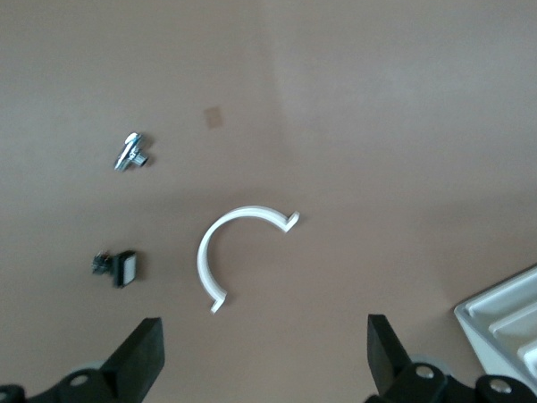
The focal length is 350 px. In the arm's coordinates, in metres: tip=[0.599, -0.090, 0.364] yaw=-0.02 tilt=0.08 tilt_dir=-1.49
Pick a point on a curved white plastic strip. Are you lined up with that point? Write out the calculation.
Curved white plastic strip: pixel (284, 223)
Spot straight below the gripper: (280, 193)
Gap right in the image ~ 0.006 m
Gap up in the image ~ -0.044 m
Image right, in the arm's axes = (cos(yaw), sin(yaw)) = (cos(-0.02), sin(-0.02)) = (1.000, -0.020)
Image up, in the arm's axes = (-sin(yaw), cos(yaw)) = (0.020, 1.000)
Move = gap right * image right + gap up * image up = 0.006 * (1.000, -0.020) + (-0.044) * (0.020, 1.000) = (0.005, -0.044) m
Goal = tip + move = (0.599, -0.090) + (0.005, -0.044) = (0.604, -0.134) m
Length of the move = sqrt(0.005**2 + (-0.044)**2) = 0.044 m
Lined up (within 0.02 m)? 0.044 >= 0.02, so no
